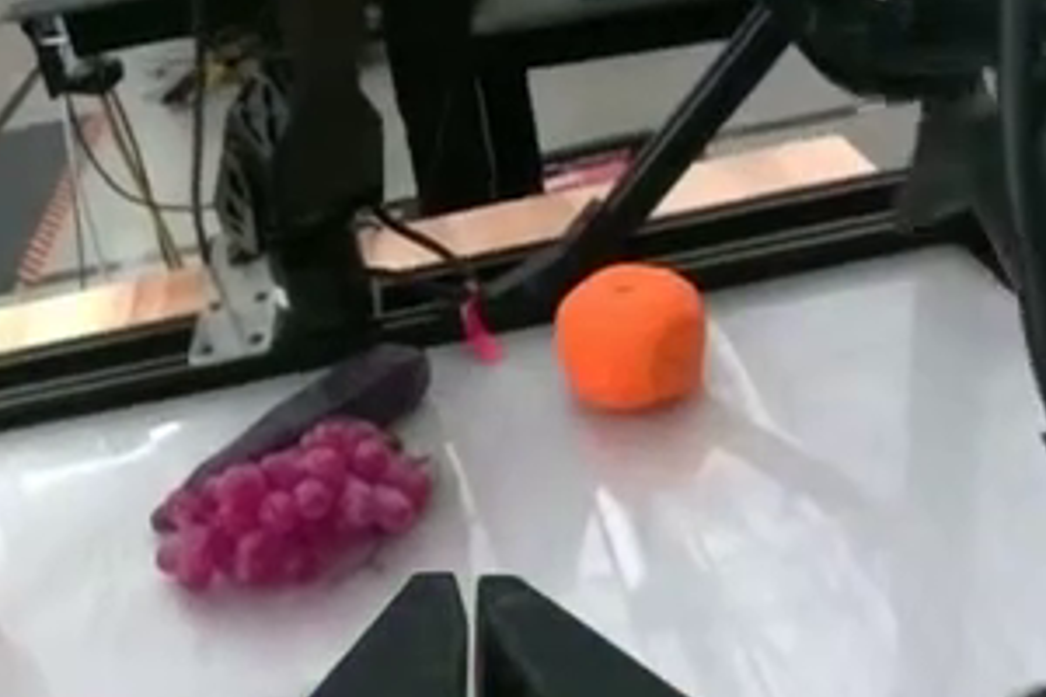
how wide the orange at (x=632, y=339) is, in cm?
7.0 centimeters or so.
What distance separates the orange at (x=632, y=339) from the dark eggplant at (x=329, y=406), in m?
That's roughly 0.147 meters.
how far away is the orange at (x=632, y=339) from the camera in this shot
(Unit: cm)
Close to 52.5 centimeters.
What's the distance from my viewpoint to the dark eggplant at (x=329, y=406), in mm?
Depth: 549 millimeters.
